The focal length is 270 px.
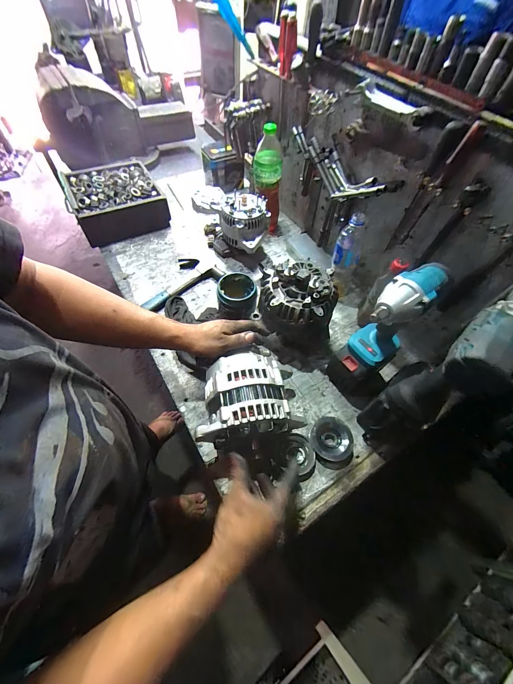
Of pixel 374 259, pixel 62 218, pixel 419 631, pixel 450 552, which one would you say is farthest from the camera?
pixel 62 218

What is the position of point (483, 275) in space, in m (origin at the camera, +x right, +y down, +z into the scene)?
(0.410, -0.119, 0.490)

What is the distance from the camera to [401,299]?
1.174 feet

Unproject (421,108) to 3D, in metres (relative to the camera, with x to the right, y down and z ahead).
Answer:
(0.269, -0.380, 0.442)

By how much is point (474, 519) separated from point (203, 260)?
163.8 cm

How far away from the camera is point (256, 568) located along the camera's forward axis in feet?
4.750

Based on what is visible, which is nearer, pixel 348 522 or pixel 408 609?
pixel 408 609

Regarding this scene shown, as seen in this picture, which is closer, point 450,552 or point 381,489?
point 450,552

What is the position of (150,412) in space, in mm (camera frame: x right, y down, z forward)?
(-549, 366, 1405)

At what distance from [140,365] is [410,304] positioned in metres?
1.462

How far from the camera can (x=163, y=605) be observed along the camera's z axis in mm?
308

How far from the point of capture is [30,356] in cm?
26.4

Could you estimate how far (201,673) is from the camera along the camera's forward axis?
103.2 centimetres

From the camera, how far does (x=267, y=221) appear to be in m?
0.739

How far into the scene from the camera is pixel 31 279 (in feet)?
1.213

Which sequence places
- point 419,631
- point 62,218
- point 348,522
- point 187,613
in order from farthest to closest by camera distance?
1. point 62,218
2. point 348,522
3. point 419,631
4. point 187,613

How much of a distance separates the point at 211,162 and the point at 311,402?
83.4 cm

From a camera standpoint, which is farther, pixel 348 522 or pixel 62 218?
pixel 62 218

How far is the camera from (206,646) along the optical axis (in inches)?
43.46

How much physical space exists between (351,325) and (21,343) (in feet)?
2.095

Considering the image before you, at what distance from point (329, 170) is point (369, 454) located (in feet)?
2.014

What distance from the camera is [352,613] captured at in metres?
1.165

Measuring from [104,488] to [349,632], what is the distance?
4.567ft
